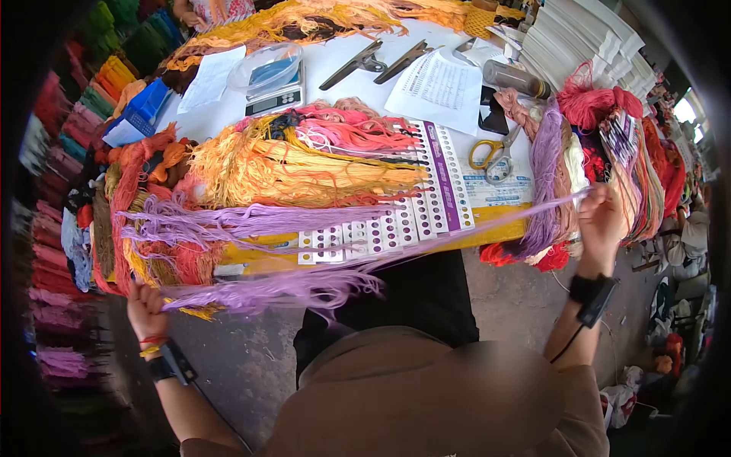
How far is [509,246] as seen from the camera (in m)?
0.448

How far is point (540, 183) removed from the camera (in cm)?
38.0

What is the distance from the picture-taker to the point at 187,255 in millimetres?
338

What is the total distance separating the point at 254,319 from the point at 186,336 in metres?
0.441

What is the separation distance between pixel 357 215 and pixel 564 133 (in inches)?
20.91

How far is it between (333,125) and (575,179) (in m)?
0.552

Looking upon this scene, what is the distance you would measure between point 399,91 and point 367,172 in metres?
0.259

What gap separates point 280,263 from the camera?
37.7cm

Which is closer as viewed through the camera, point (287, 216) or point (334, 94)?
point (287, 216)

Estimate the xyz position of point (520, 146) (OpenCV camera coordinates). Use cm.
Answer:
(35.6, -20.1, 44.1)

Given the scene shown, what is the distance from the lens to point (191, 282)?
0.343 meters

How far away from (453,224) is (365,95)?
13.89 inches

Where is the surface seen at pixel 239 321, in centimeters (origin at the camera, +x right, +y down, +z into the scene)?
(-63.1, 44.1, 96.1)

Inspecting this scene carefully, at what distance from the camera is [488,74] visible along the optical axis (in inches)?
18.09

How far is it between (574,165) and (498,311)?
84.6cm

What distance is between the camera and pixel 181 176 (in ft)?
1.324

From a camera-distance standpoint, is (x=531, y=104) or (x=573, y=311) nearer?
(x=573, y=311)

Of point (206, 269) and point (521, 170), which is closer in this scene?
point (206, 269)

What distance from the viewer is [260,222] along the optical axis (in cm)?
38.9

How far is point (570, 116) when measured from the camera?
1.255 ft

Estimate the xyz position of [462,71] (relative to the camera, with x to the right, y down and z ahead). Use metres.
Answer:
(0.264, -0.451, 0.510)

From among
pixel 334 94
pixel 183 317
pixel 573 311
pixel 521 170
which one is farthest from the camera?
pixel 183 317

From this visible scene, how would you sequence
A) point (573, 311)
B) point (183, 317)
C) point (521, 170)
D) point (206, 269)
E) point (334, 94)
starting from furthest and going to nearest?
point (183, 317) → point (334, 94) → point (521, 170) → point (206, 269) → point (573, 311)
